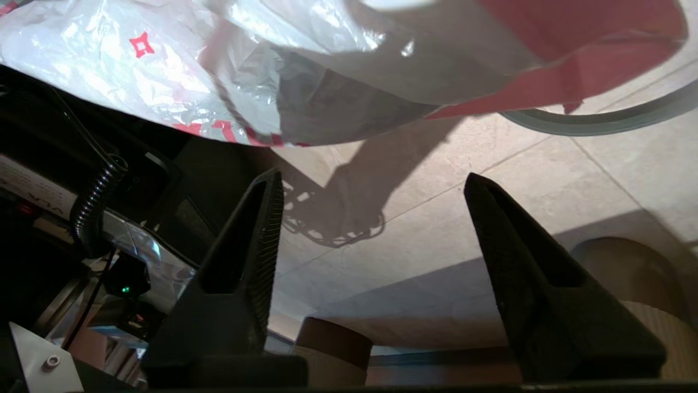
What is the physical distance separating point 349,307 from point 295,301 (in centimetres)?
19.4

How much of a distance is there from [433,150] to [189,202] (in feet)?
1.056

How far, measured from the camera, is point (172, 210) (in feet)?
1.213

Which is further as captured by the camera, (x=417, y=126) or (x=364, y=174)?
(x=364, y=174)

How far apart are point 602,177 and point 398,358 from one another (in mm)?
955

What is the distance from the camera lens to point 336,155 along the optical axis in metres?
0.562

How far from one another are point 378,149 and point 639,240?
39.8 cm

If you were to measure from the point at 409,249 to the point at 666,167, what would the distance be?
1.343 feet

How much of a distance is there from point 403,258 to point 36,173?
59.1 cm

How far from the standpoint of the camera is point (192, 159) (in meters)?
0.470

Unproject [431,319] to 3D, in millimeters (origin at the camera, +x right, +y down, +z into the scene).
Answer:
(207, 313, 911)

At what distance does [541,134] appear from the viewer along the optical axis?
42.8cm

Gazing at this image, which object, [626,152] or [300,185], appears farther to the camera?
[300,185]

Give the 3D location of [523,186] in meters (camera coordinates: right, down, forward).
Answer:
(0.242, -0.015, 0.498)

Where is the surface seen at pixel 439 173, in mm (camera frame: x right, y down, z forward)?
(131, -36, 530)

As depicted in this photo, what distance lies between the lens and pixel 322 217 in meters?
0.707

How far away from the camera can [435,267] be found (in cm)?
71.7

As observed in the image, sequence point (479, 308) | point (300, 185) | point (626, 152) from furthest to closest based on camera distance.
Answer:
point (479, 308) > point (300, 185) > point (626, 152)

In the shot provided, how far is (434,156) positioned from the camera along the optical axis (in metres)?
0.506

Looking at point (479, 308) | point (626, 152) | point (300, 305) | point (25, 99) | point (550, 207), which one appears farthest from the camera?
point (300, 305)

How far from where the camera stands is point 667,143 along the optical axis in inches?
15.18

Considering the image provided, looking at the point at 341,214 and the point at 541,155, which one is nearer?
the point at 541,155

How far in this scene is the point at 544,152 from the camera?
17.55 inches
